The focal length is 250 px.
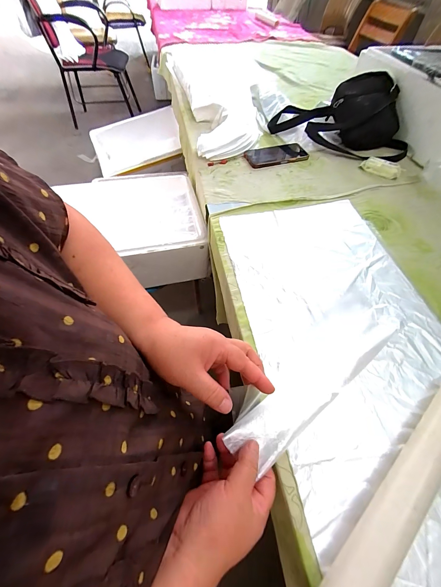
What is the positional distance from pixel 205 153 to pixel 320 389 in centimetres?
62.8

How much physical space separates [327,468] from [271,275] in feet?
0.947

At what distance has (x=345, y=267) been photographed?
465 mm

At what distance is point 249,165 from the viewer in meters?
0.674

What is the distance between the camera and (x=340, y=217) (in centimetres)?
54.3

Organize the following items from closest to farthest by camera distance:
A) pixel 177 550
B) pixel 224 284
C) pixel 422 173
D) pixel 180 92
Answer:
pixel 177 550 → pixel 224 284 → pixel 422 173 → pixel 180 92

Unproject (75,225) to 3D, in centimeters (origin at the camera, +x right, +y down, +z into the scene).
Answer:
(-17.7, -8.3, 30.8)

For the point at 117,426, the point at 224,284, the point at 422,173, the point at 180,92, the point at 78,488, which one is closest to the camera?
the point at 78,488

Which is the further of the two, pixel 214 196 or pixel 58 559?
pixel 214 196

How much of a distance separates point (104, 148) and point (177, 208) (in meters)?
1.266

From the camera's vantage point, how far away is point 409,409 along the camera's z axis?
1.094 ft

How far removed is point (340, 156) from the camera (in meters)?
0.689

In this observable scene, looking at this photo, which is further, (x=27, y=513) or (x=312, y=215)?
(x=312, y=215)

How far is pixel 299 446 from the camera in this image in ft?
1.000

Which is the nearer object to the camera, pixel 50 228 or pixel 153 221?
pixel 50 228

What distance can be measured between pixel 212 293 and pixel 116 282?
0.475 m

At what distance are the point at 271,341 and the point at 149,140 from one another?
1840 millimetres

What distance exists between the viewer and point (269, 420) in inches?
12.25

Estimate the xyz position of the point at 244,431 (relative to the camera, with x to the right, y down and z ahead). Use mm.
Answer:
(28, 165, 302)

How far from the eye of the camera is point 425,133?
2.107 ft

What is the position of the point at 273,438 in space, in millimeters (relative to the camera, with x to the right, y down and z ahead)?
(63, 171, 298)

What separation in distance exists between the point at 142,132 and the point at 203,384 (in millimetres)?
1919

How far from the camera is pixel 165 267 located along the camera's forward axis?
0.640 metres
